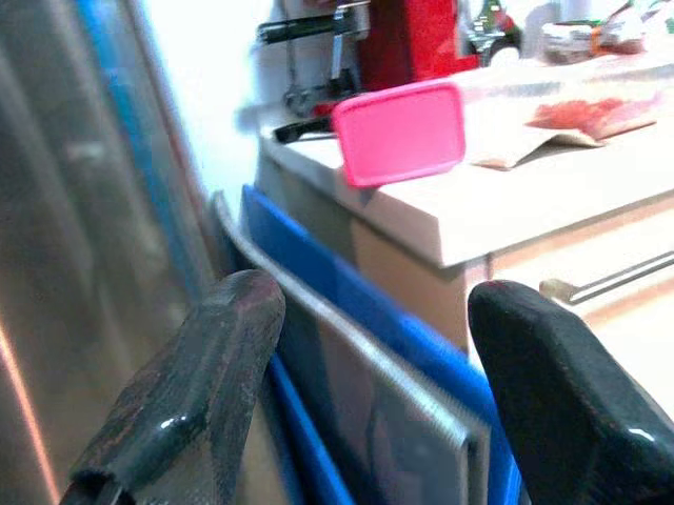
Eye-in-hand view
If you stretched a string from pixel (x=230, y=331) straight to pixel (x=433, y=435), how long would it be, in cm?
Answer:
Around 14.7 centimeters
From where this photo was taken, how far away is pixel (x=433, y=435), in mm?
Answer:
Around 187 millimeters
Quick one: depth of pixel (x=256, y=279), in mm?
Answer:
Around 93 millimeters
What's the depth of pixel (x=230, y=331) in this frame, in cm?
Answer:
Around 6.9 centimeters
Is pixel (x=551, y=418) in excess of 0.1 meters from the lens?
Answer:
Nope
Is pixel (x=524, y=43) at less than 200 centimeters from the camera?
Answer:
Yep
